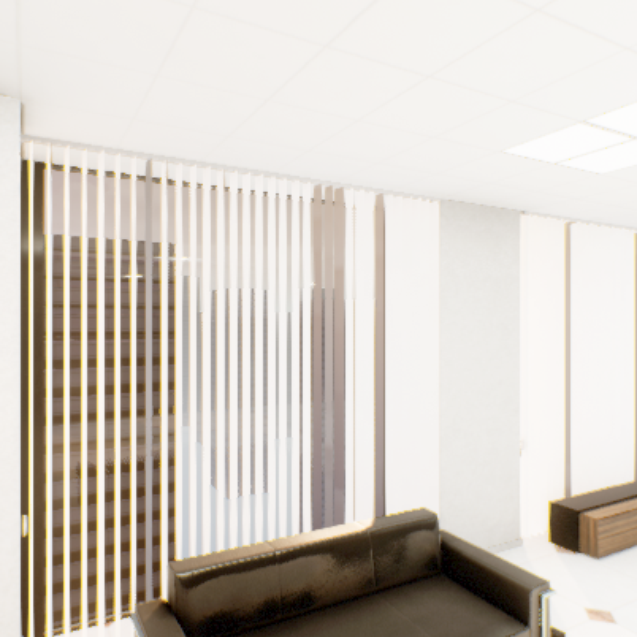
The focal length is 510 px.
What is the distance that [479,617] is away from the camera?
2706mm

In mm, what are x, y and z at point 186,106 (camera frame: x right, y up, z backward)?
(-628, 992, -2356)

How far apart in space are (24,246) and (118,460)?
59355 millimetres

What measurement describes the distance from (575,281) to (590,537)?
83.8 m

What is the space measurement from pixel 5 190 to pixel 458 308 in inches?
132

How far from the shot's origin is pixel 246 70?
2037 mm

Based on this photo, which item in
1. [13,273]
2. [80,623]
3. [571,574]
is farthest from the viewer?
[571,574]

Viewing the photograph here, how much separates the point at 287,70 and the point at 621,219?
14.3 ft

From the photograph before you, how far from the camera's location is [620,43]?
1.94 m

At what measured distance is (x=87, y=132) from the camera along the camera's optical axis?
2.63 m

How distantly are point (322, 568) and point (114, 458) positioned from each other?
196 feet

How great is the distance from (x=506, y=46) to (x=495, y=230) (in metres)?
2.75

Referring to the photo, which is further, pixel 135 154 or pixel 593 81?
pixel 135 154

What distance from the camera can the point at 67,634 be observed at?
311cm

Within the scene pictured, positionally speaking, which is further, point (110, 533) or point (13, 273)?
point (110, 533)

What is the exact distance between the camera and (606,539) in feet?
14.6

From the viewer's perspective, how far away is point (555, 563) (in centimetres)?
433

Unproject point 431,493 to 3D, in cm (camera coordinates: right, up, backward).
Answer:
(92, -145, -423)

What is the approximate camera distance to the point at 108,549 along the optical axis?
5532cm

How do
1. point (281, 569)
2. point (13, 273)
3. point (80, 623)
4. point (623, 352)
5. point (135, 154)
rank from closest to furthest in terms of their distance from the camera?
point (13, 273), point (281, 569), point (135, 154), point (80, 623), point (623, 352)

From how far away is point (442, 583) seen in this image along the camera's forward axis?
3029 millimetres

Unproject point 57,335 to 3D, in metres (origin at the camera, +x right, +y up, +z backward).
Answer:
(-28.26, -1.81, -52.91)

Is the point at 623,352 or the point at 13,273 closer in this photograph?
the point at 13,273
